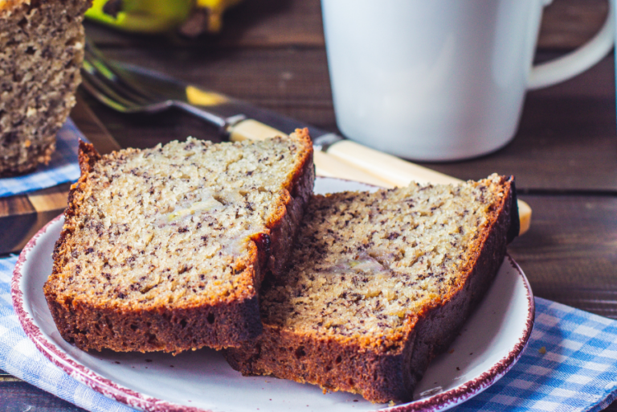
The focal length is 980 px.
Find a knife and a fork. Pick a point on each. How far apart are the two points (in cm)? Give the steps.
Knife: pixel (273, 123), depth ~ 41.4 cm
Fork: pixel (230, 127), depth ~ 40.6 cm
Offset in the image plane ~ 1.8 cm
Depth offset = 41.4 - 40.6 = 0.8 cm
Total distance = sqrt(offset in the image plane**2 + depth offset**2) = sqrt(1.8**2 + 0.8**2) = 2.0 cm
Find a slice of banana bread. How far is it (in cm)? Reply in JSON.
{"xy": [380, 286], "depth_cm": 28.6}
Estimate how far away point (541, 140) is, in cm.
43.1
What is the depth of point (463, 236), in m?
0.300
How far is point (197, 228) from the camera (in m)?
0.291
